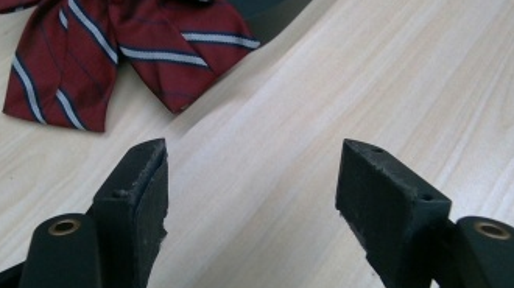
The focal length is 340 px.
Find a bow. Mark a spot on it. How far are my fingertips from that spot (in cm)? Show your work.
Where the fingertips would meet: at (253, 165), depth ≈ 11.4 cm
Bow: at (137, 8), depth ≈ 17.7 cm
Ahead = object depth - fingertip depth = 17.7 - 11.4 = 6.3 cm
Right of the fingertips ≈ -5.5 cm
Down from the fingertips ≈ -7.9 cm
Distance = √(ahead² + right² + down²) = √(6.3² + (-5.5)² + (-7.9)²) = 11.5 cm
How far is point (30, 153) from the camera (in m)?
0.184
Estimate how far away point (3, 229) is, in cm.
16.6
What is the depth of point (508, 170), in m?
0.176
